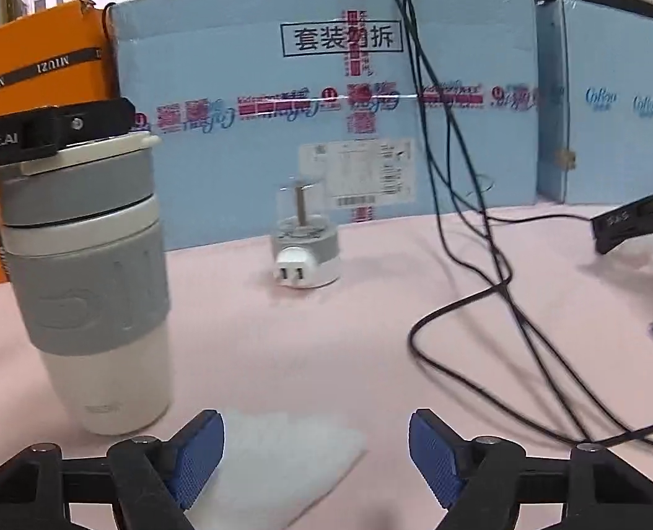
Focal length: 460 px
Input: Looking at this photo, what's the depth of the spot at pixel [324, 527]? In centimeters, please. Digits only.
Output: 16.8
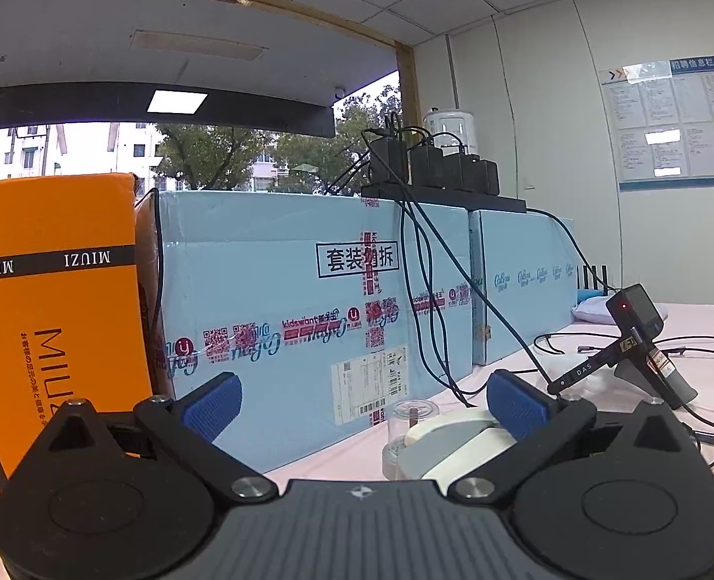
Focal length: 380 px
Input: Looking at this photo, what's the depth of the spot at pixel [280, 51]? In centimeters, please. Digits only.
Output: 279.1
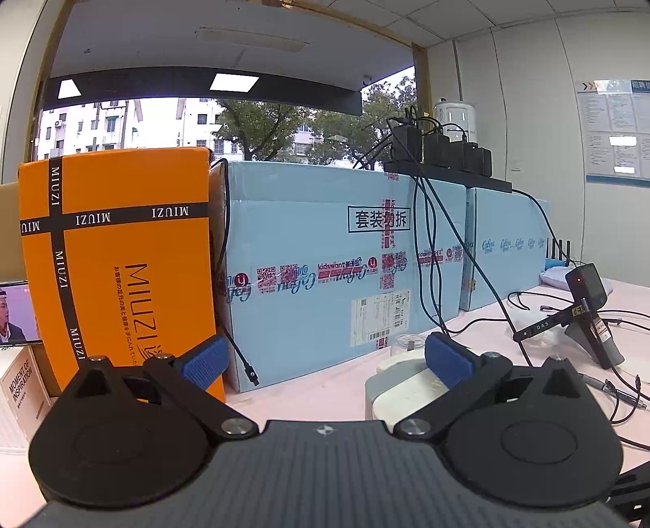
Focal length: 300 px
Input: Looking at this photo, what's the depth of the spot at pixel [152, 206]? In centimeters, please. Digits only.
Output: 25.2
